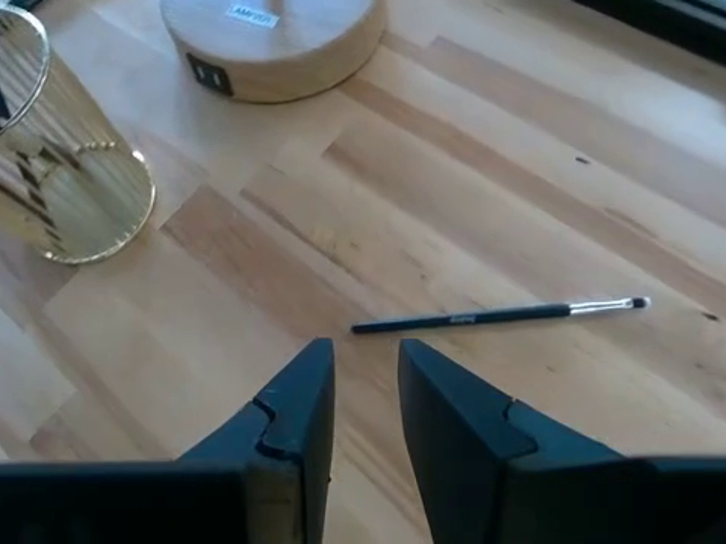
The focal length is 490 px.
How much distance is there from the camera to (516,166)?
0.281 m

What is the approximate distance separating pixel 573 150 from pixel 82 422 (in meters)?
0.298

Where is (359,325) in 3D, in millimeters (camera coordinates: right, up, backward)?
(-2, -27, -248)

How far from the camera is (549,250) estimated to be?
0.263 m

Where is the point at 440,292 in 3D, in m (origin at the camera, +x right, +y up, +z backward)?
(0.039, -0.010, -0.256)

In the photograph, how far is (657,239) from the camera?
264 mm

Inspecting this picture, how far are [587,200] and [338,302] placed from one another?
14.5 centimetres

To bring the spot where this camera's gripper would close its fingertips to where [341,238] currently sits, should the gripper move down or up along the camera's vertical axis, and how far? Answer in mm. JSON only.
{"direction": "up", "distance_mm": 37}

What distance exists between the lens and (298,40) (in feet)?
0.899

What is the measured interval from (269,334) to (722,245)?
23.4 centimetres

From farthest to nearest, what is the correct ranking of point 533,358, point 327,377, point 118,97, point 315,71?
point 118,97, point 315,71, point 533,358, point 327,377

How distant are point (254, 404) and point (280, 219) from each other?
20.8 cm

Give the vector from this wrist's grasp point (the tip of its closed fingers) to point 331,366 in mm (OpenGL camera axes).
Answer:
(-8, 1, 16)

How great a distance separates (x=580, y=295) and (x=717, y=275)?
0.224 ft

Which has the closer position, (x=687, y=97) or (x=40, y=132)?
(x=40, y=132)

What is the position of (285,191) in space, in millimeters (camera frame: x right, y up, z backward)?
(-45, 46, -279)

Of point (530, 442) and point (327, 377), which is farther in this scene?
point (327, 377)

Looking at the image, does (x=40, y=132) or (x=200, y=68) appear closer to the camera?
(x=40, y=132)

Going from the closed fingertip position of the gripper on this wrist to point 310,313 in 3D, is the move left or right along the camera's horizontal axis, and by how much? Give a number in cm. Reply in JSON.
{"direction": "left", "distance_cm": 3.0}

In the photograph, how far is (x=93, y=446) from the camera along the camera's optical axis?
0.755 feet

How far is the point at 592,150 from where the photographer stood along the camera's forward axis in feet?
0.932

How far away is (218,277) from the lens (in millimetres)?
261

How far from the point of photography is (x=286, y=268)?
26.2cm

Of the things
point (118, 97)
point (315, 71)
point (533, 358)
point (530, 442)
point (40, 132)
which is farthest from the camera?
point (118, 97)

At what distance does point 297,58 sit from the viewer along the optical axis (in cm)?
27.2

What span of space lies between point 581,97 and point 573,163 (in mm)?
47

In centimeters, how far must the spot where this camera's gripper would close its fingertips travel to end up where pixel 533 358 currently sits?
15.6
